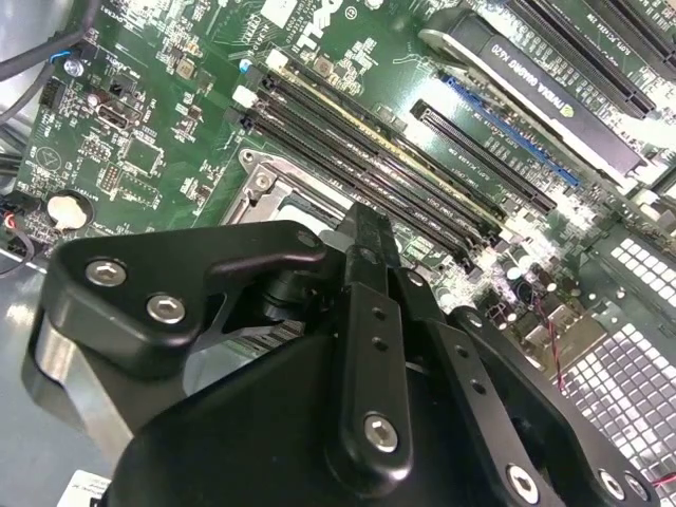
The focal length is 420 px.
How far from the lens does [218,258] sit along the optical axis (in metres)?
0.089

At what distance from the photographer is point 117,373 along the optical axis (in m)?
0.068

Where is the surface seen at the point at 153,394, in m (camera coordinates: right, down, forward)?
(-0.030, 0.023, 0.067)

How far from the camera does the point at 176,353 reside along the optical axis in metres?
0.068

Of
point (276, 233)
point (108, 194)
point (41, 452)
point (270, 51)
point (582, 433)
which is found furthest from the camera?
point (41, 452)

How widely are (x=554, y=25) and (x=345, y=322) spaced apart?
0.592ft

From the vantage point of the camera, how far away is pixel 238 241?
97mm

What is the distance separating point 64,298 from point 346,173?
6.58 inches

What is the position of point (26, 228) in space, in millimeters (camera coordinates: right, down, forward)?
(-173, -13, 231)

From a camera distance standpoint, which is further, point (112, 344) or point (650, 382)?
point (650, 382)

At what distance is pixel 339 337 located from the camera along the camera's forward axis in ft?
0.281

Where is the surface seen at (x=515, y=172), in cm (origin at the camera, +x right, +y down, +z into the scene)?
(9.2, -4.0, 21.3)

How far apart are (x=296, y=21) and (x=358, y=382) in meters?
0.173

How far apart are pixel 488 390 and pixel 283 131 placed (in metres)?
0.162

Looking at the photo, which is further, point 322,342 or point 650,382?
point 650,382

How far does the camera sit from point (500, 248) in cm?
22.2

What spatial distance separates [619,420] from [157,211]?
26.2 centimetres

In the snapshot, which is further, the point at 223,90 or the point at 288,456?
the point at 223,90

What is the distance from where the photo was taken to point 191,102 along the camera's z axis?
20.3 centimetres

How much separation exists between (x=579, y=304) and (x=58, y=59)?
12.06 inches

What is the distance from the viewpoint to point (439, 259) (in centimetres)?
24.8

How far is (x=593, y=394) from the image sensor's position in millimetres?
221

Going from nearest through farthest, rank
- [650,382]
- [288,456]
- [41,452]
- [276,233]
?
[288,456]
[276,233]
[650,382]
[41,452]
